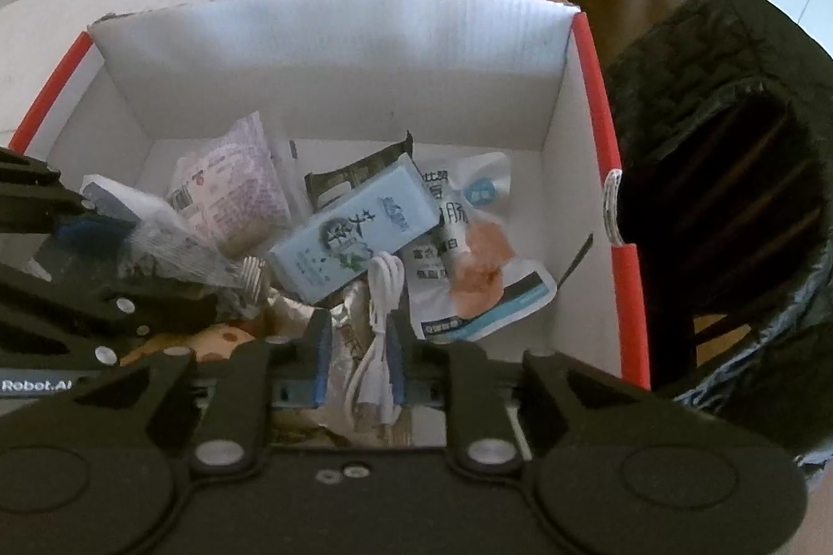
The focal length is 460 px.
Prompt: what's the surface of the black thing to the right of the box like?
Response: quilted, with a stitched pattern

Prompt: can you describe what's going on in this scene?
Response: a black robot gripper is reaching over an open white box with red edges. inside are a bunch of packaged items, including a light blue carton with chinese writing, some plastic packets and a bundled white cable. something black and quilted sits beside the box on the right.

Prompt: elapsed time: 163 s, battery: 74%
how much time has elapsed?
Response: 163 seconds have elapsed.

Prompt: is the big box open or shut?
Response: open at the top

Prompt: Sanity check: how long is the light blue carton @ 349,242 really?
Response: 0.076 metres

